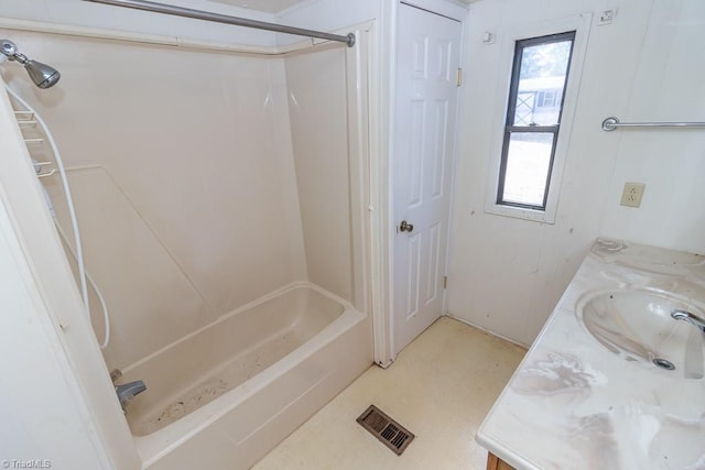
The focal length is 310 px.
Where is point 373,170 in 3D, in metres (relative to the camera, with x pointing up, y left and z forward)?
(0.32, -0.11, 1.55)

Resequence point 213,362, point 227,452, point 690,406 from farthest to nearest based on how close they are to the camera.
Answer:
point 213,362 → point 227,452 → point 690,406

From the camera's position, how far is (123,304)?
1550 millimetres

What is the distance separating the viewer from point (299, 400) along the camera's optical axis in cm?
155

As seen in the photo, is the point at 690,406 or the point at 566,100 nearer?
the point at 690,406

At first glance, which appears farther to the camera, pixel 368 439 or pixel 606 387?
pixel 368 439

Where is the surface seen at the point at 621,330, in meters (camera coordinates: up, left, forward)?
(-0.33, -0.94, 1.08)

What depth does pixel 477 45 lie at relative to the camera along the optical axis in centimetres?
173

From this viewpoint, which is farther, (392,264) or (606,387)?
(392,264)

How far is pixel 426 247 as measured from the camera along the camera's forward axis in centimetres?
199

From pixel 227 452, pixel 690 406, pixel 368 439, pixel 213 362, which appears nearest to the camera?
pixel 690 406

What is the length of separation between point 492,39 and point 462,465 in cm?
211

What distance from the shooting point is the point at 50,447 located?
2.56ft

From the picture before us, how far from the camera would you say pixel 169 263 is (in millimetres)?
1685

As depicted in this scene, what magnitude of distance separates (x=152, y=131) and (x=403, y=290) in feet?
5.21

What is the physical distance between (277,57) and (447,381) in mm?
2172

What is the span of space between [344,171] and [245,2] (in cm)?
99

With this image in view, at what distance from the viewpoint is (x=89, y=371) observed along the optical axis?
852mm

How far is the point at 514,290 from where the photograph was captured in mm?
1978

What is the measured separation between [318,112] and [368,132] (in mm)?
402

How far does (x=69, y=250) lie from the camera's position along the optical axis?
1339mm

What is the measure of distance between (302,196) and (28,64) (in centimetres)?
132

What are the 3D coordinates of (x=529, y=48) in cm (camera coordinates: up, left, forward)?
(96, -91, 159)
